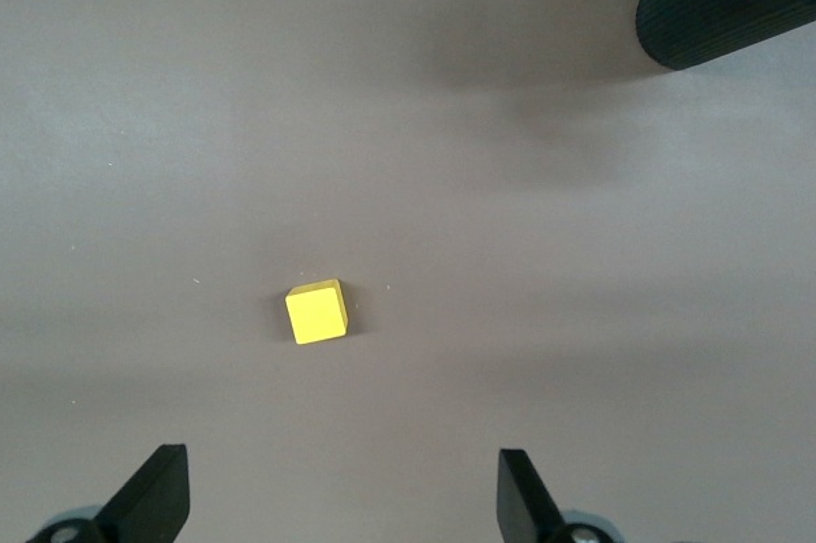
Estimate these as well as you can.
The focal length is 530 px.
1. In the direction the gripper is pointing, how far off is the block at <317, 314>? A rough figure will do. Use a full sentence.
The axial distance from the jaws to the block at <317, 314> is 0.34 meters.
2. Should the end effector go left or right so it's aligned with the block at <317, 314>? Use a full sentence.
To bring the tool in line with the block at <317, 314>, nudge it left.
